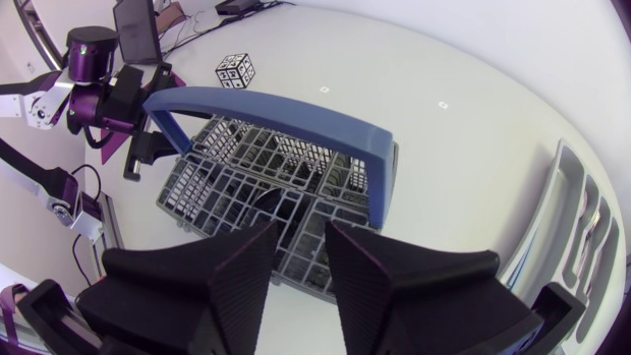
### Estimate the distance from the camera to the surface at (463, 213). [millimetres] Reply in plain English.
It's 274 mm away.

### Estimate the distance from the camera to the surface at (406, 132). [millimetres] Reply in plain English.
It's 353 mm away.

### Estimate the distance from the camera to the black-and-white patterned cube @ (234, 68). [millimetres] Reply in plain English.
It's 429 mm away.

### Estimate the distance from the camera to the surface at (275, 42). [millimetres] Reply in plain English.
It's 574 mm away.

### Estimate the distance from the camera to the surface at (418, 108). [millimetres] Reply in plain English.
It's 375 mm away.

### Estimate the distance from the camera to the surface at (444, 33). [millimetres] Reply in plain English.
It's 472 mm away.

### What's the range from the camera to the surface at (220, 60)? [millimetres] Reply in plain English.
577 mm from the camera.

